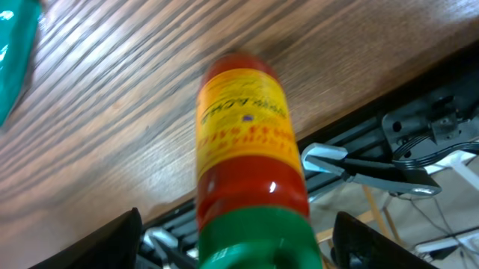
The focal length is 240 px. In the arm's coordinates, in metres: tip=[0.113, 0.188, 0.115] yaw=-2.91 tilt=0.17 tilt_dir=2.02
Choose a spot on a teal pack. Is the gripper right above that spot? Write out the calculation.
Teal pack: at (25, 10)
Spot straight below the gripper: (232, 88)
Gap right in the image ≈ -0.134 m
Gap up in the image ≈ 0.060 m
Image right, in the arm's axes = (cos(yaw), sin(yaw)) = (cos(-2.91), sin(-2.91)) = (-0.973, -0.230)
Image up, in the arm's axes = (-sin(yaw), cos(yaw)) = (0.230, -0.973)
Move = gap right × image right + gap up × image up = -0.134 × (-0.973, -0.230) + 0.060 × (0.230, -0.973) = (0.144, -0.028) m
Target = tip + move = (0.113, 0.188) + (0.144, -0.028) = (0.257, 0.160) m
Distance to move = √(0.144² + (-0.028)²) = 0.147 m
Lined up (within 0.02 m)? 0.147 ≥ 0.02, so no
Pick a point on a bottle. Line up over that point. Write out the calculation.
Bottle: at (257, 235)
Spot straight below the gripper: (232, 88)
Gap right in the image ≈ 0.005 m
Gap up in the image ≈ 0.019 m (measured in the arm's xy plane; from this camera angle, the point appears below the landing spot)
Image right, in the arm's axes = (cos(yaw), sin(yaw)) = (cos(-2.91), sin(-2.91)) = (-0.973, -0.230)
Image up, in the arm's axes = (-sin(yaw), cos(yaw)) = (0.230, -0.973)
Move = gap right × image right + gap up × image up = 0.005 × (-0.973, -0.230) + 0.019 × (0.230, -0.973) = (0.000, -0.020) m
Target = tip + move = (0.113, 0.188) + (0.000, -0.020) = (0.113, 0.168) m
Distance to move = √(0.000² + (-0.020)²) = 0.02000 m
Lined up before moving (within 0.02 m)? 0.02000 ≥ 0.02, so no
